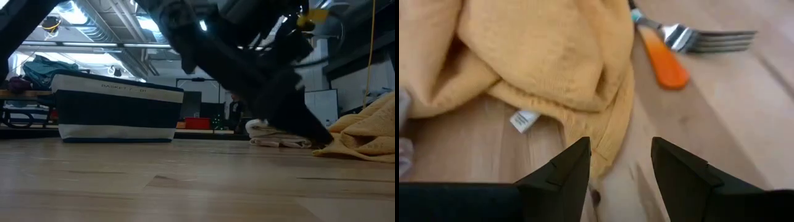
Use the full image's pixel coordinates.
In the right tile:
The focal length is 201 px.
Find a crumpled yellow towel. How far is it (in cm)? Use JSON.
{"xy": [541, 56], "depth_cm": 12.0}
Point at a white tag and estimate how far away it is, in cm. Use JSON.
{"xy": [524, 120], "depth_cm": 14.6}
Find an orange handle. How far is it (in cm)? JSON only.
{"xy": [664, 62], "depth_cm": 15.9}
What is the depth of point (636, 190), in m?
0.119
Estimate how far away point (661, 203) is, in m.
0.114
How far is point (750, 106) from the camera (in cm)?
13.4
